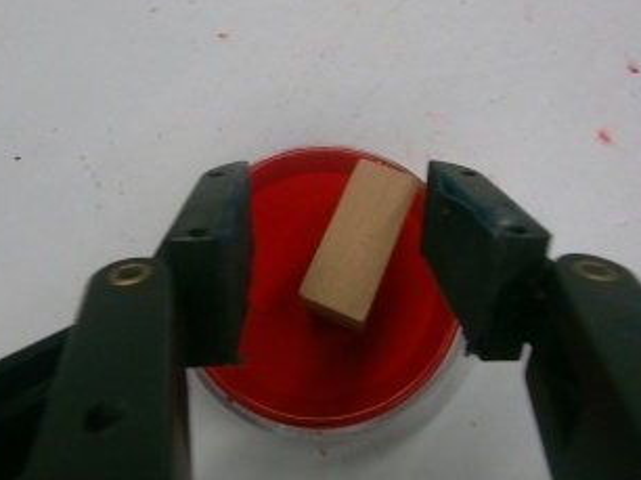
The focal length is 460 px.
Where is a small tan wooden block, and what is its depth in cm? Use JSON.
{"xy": [359, 240], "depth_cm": 10.1}
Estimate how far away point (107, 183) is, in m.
0.151
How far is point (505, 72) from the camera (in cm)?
15.5
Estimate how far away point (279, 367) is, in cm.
11.4
